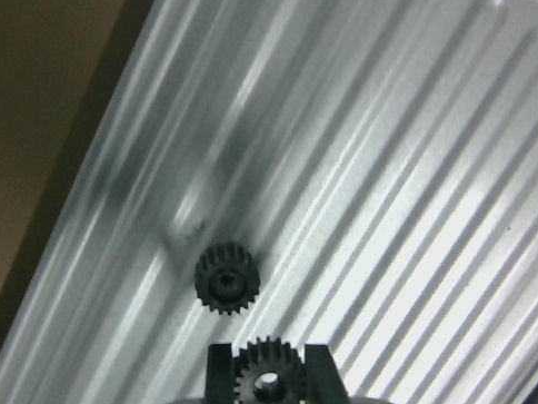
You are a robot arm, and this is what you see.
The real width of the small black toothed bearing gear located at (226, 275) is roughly 0.8 inches.
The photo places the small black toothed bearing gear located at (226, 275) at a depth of 6.7 inches.
